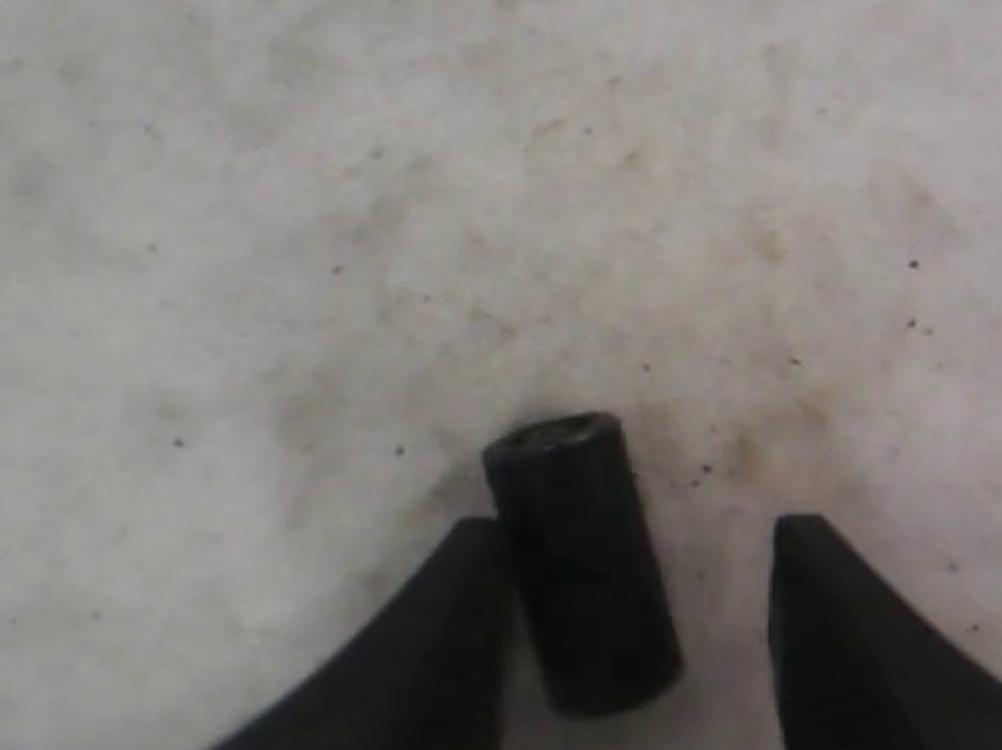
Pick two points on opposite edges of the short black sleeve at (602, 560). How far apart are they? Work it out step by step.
Actual size ≈ 1.7 cm
Edge pixels: (517, 584), (652, 547)
Size in pixels = √((652 − 517)² + (584 − 547)²) = 140 px
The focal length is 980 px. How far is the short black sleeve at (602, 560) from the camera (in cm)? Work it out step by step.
Distance = focal length × actual size / size in pixels = 980 × 1.7 / 140 = 11.9 cm
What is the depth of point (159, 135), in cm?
12.2
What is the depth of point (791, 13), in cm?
13.6
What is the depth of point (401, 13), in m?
0.127
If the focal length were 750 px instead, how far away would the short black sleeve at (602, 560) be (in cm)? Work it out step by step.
Distance = focal length × actual size / size in pixels = 750 × 1.7 / 140 = 9.1 cm
